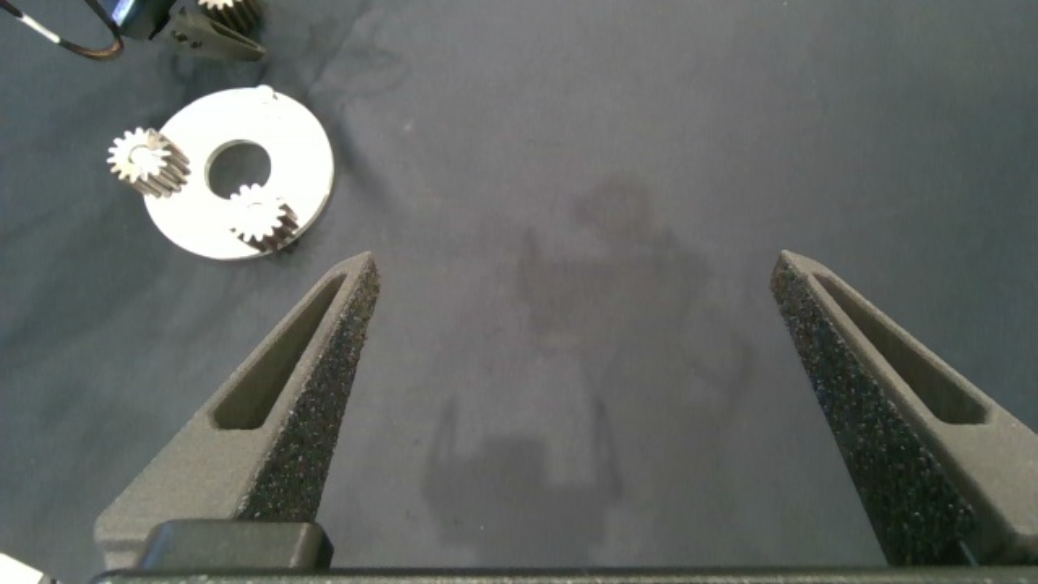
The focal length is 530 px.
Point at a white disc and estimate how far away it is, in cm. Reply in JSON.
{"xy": [253, 114], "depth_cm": 39.7}
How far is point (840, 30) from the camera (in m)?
0.446
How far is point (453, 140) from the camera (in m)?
0.409
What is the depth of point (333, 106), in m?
0.413
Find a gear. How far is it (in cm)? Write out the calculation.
Pixel: (150, 161)
Endpoints: (134, 186), (165, 137)
Apparent span = sqrt((165 - 134)^2 + (186 - 137)^2) = 58 px
Real span ≈ 4.1 cm
Distance = focal length * real span / apparent span = 530 * 4.1 / 58 = 37.5 cm
